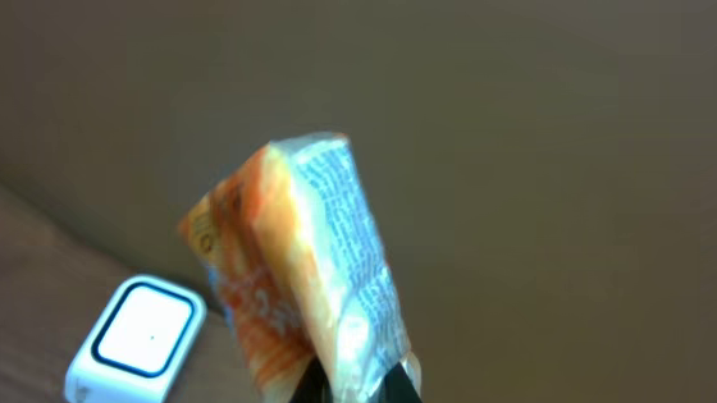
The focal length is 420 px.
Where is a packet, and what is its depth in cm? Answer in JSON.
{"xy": [279, 232], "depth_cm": 7.8}
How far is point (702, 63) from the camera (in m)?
0.27
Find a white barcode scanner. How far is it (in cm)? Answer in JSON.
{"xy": [126, 365], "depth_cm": 39.9}
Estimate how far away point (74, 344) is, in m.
0.45
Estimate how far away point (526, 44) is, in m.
0.29
